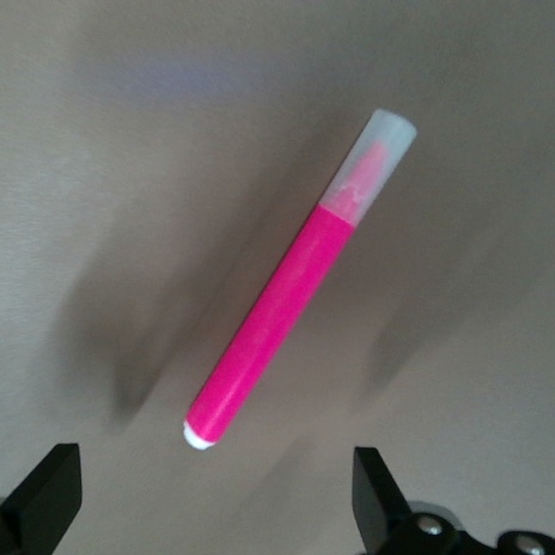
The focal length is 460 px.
How wide is the pink pen at (388, 134) where the fingers would close on it?
Approx. 1.5 centimetres
Work out how long the pink pen at (388, 134) is.
Approx. 13.4 centimetres
Tell me the distance from the viewpoint to the pink pen at (388, 134).
Approx. 14.8 centimetres
